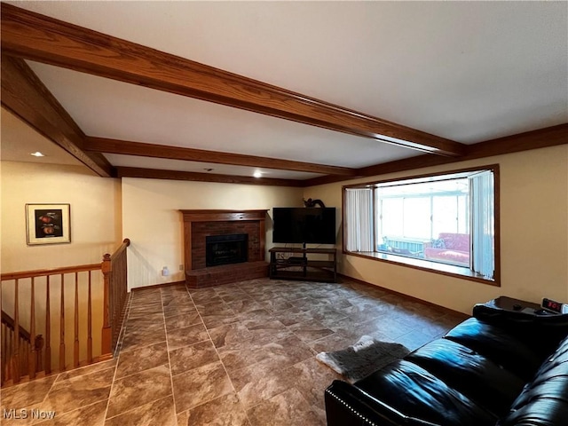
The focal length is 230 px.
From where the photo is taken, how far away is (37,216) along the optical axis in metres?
3.85

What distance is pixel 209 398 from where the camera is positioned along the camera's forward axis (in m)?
1.84

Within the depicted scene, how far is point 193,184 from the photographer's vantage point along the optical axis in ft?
16.4

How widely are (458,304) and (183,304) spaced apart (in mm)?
4146

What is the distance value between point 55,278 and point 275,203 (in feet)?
14.4

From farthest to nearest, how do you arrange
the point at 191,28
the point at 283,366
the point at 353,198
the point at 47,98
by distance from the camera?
1. the point at 353,198
2. the point at 283,366
3. the point at 47,98
4. the point at 191,28

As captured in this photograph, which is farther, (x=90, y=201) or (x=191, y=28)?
(x=90, y=201)

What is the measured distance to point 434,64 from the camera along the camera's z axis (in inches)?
53.9

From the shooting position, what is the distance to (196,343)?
2.63 meters

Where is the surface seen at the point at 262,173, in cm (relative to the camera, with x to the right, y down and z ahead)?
(-49, -88, 519)

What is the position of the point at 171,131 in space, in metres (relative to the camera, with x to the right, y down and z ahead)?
(-1.21, -0.88, 2.51)

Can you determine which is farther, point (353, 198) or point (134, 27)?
point (353, 198)

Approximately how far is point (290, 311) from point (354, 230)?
7.93 feet

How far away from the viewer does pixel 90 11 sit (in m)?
1.01

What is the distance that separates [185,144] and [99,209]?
2722 mm

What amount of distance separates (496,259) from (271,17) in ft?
12.1

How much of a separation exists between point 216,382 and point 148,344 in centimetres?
110

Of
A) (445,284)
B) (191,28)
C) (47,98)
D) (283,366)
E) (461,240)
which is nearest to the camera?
(191,28)

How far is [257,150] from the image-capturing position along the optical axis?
3275 mm

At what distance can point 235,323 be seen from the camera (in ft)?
10.1

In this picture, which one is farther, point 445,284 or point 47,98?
point 445,284

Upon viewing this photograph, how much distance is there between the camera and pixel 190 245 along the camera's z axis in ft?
15.9

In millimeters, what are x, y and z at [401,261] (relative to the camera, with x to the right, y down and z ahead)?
(2099, 864, 4141)
